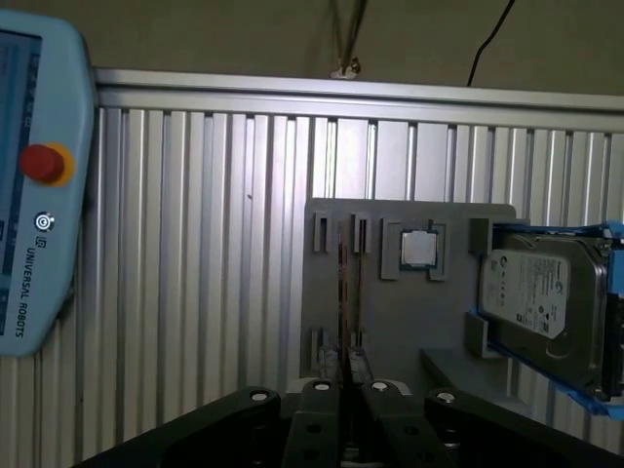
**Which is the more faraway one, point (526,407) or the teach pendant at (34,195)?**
the teach pendant at (34,195)

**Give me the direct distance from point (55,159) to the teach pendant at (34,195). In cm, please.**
4.3 cm

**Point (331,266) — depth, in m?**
0.371 m

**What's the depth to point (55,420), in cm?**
37.4 cm

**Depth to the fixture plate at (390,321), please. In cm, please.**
37.5 cm

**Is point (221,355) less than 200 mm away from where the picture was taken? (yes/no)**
no

